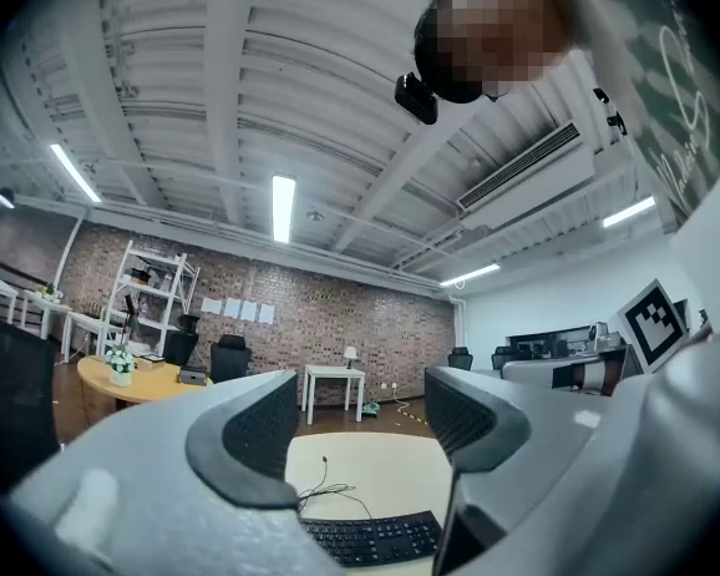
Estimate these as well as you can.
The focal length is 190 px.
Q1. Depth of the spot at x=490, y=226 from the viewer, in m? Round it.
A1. 1.99 m

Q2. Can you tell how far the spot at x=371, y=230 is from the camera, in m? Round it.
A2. 2.84 m

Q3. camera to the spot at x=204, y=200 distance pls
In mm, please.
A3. 2235 mm

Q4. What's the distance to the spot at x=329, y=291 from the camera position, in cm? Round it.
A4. 335 cm

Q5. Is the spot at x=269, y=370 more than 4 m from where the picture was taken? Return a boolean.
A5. false

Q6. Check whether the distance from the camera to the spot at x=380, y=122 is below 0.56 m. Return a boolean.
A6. false

